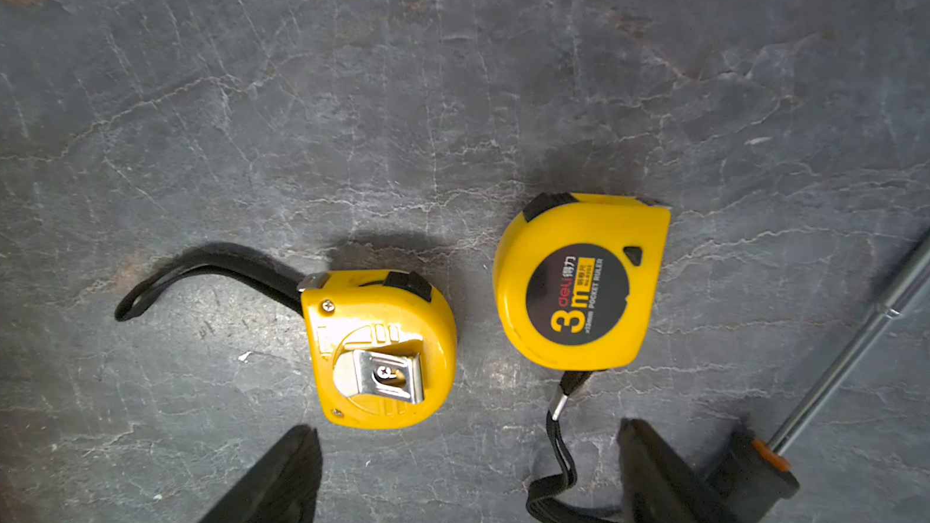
Tell me how to nudge the arm so it's aiming right at the tape measure located at (577, 262).
Answer:
Right 36 millimeters / up 21 millimeters
In gripper-forward terms, how far away is the tape measure located at (577, 262) from the tips?
Answer:
~51 millimeters
how much do we shift the wrist sideways to center the fingers on the screwdriver located at (750, 476)
Answer:
Right 115 millimeters
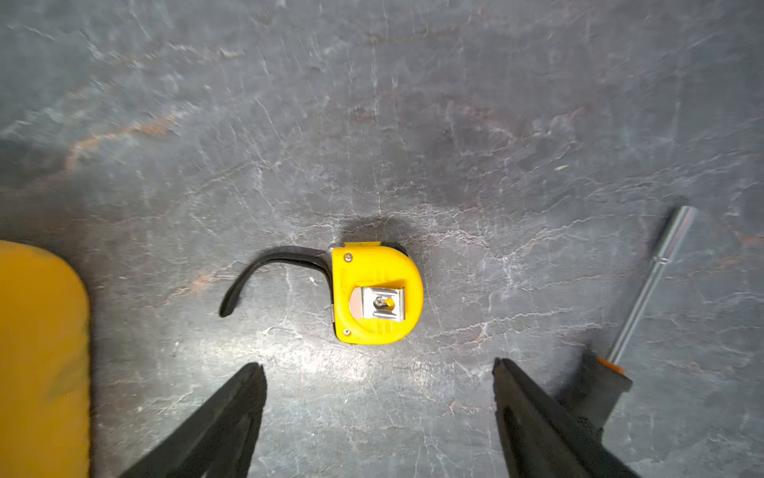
In gripper-forward terms, how far away is the tape measure located at (372, 276) from the tips?
Answer:
~70 millimeters
how much do we shift the wrist sideways to center the fingers on the tape measure located at (372, 276)
Answer:
Left 4 millimeters
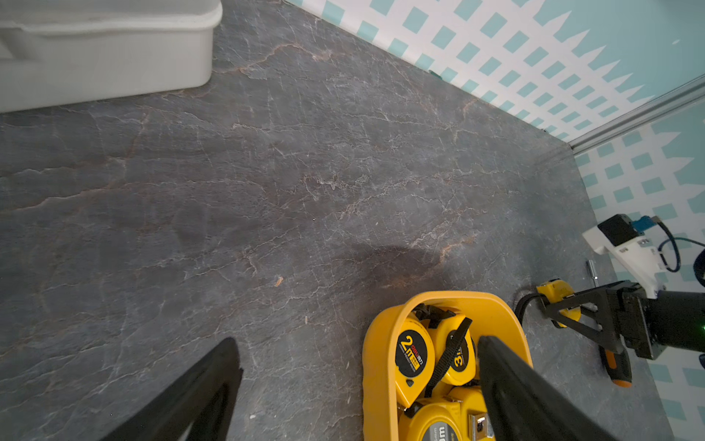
In gripper-forward terms, how far away is the black strap located at (441, 368) from the tips?
Answer:
~78 millimeters
how much do we shift the wrist sideways to center the fingers on the tape measure located at (415, 355)
Answer:
Right 52 millimeters
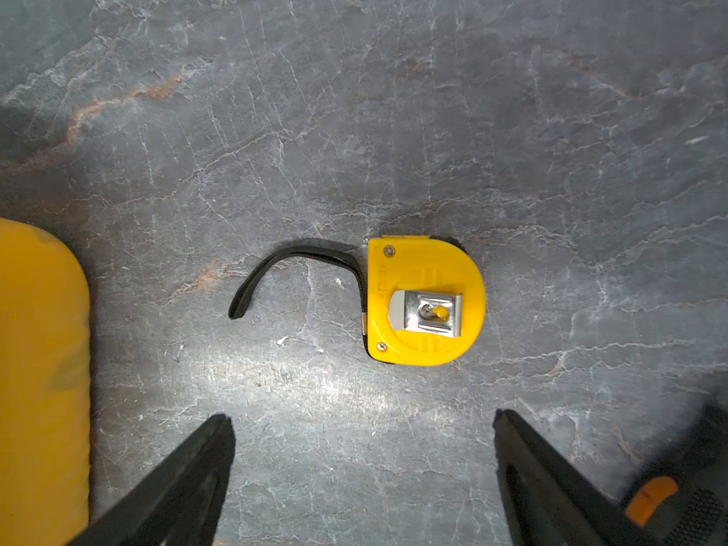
In gripper-forward terms, how far away is the black-and-orange screwdriver located at (683, 505) from the tips?
Answer:
~17 millimeters
how much do we shift the wrist sideways to center the fingers on the black-and-orange screwdriver located at (683, 505)
Answer:
Right 145 millimeters
